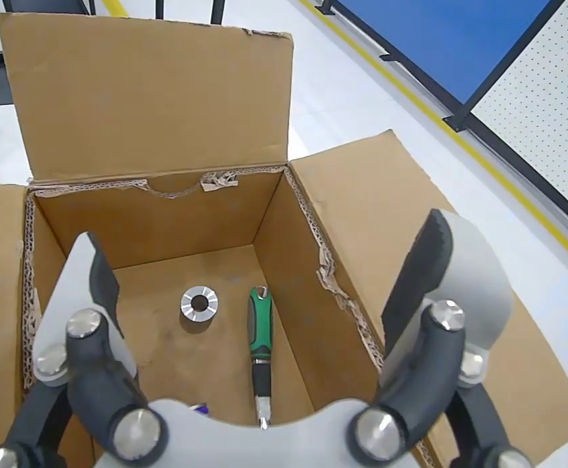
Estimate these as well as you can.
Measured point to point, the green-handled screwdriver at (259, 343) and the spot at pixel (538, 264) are 175.6 cm apart.
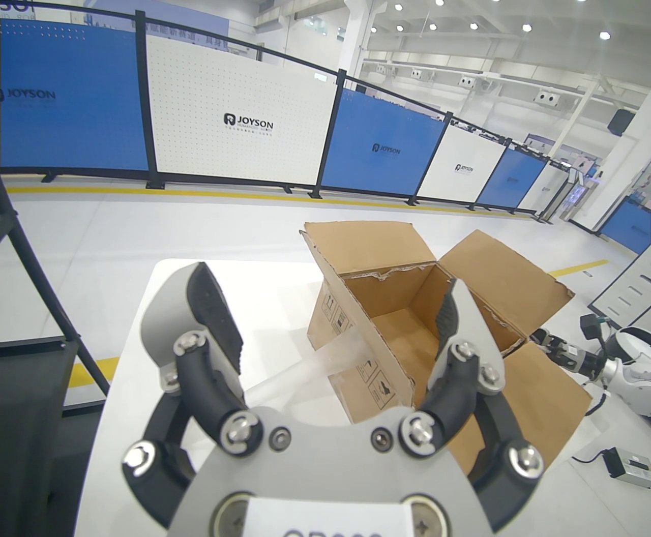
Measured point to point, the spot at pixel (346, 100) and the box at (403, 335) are 239.4 cm apart.
